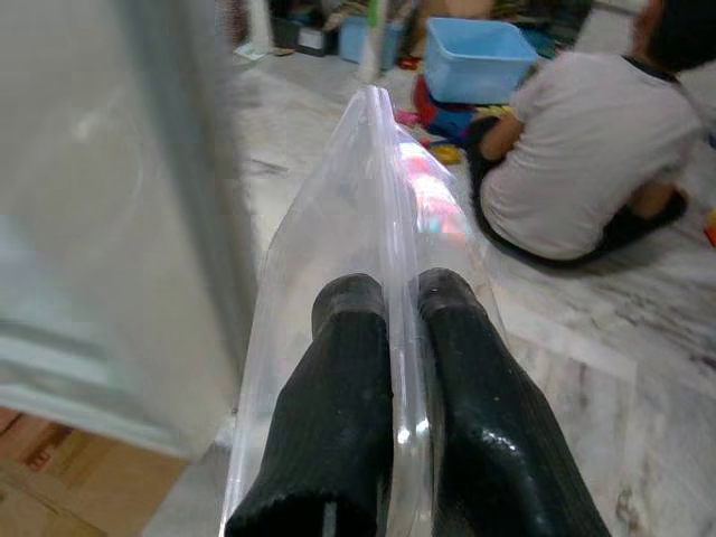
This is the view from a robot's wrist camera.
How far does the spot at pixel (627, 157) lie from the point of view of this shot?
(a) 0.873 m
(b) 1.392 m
(a)
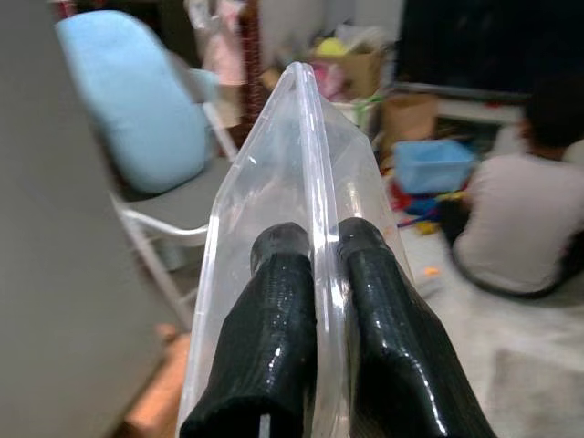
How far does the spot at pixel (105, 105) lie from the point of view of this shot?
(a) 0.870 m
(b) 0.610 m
(a)
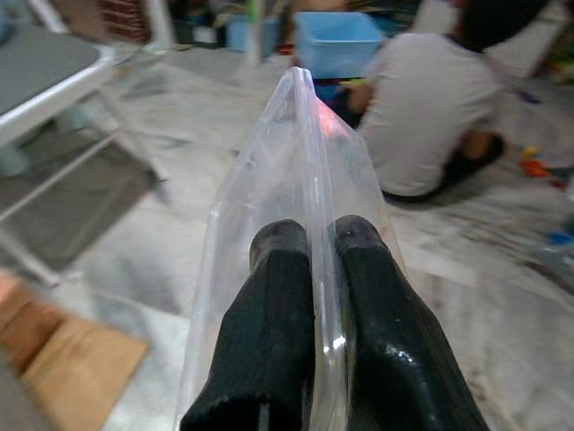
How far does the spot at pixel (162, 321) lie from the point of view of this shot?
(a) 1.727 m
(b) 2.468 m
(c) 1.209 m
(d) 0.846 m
(d)
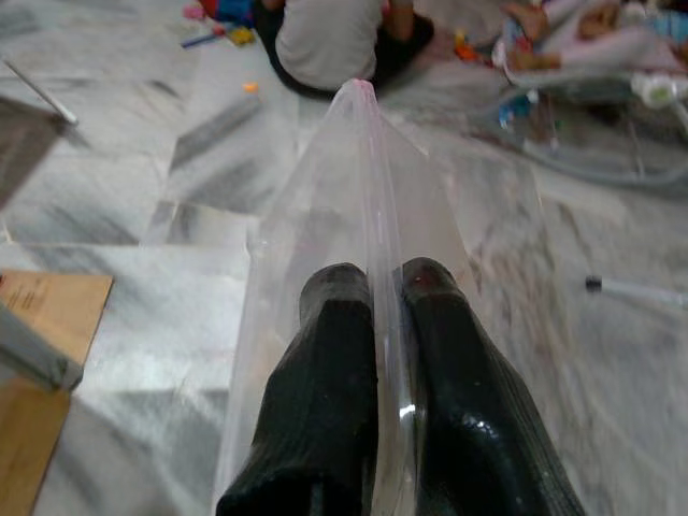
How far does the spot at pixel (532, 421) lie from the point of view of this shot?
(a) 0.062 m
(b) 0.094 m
(a)
